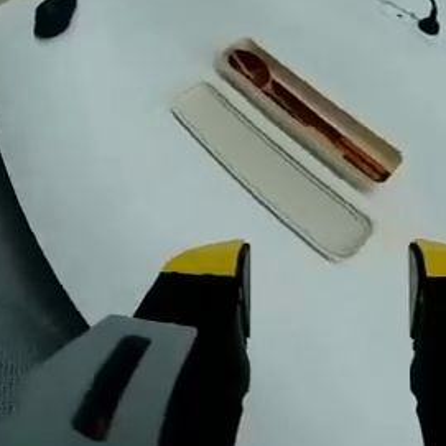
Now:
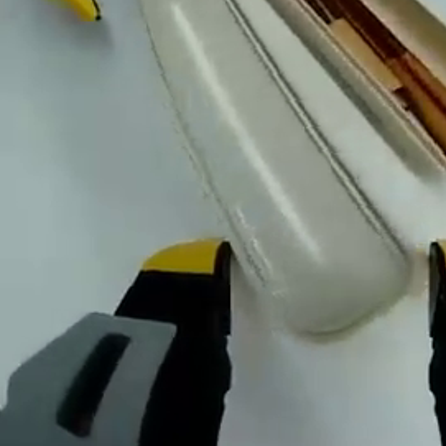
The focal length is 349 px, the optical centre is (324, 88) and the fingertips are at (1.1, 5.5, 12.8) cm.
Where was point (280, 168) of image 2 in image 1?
[299, 197]
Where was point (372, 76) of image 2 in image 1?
[330, 150]
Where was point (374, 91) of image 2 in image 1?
[333, 157]
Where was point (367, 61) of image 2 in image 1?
[327, 144]
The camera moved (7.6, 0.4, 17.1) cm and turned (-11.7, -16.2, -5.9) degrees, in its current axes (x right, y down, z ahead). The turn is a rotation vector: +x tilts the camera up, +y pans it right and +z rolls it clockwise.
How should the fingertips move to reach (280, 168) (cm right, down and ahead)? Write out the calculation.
In image 1: (299, 197)
Lens distortion: small
Without the rotation = (299, 197) rotated by (11.7, 16.2, 5.9) degrees = (391, 125)
Disparity in x = 391 − 280 = 111 px
Pixels from centre = 391 − 324 = 67 px
Depth = (focal length × move right − pixels from centre × move ahead) / disparity = (349 × 7.6 − 67 × 17.1) / 111 = (2652.4 − 1145.7) / 111 = 1506.7 / 111 = 13.6 cm
Right of the camera = (x − centre x) × depth / focal length = (280 − 324) × 13.6 / 349 = -1.7 cm
Down from the camera = (y − centre y) × depth / focal length = (168 − 88) × 13.6 / 349 = 3.1 cm
From the fingertips = (right, down, depth) − fingertips = (-1.7, 3.1, 13.6) − (1.1, 5.5, 12.8) = (-2.8, -2.4, 0.8) cm
Between the fingers? no
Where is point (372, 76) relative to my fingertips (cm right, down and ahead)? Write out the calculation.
In image 1: (330, 150)
Lens distortion: small
Without the rotation = (330, 150) rotated by (11.7, 16.2, 5.9) degrees = (428, 84)
Disparity in x = 428 − 372 = 56 px
Pixels from centre = 428 − 324 = 104 px
Depth = (focal length × move right − pixels from centre × move ahead) / disparity = (349 × 7.6 − 104 × 17.1) / 56 = (2652.4 − 1778.4) / 56 = 874 / 56 = 15.6 cm
Right of the camera = (x − centre x) × depth / focal length = (372 − 324) × 15.6 / 349 = 2.1 cm
Down from the camera = (y − centre y) × depth / focal length = (76 − 88) × 15.6 / 349 = -0.5 cm
From the fingertips = (right, down, depth) − fingertips = (2.1, -0.5, 15.6) − (1.1, 5.5, 12.8) = (1.0, -6.0, 2.8) cm
Between the fingers? no
